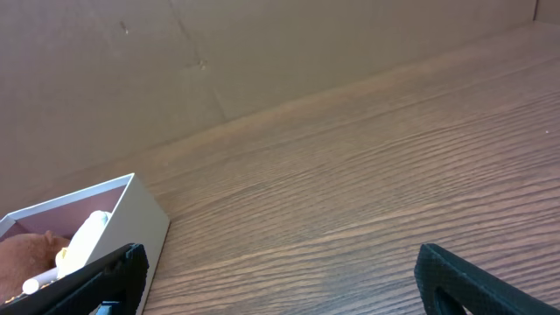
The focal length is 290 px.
* **left or right the brown plush:** left
* **the brown plush depth value:** 331 mm
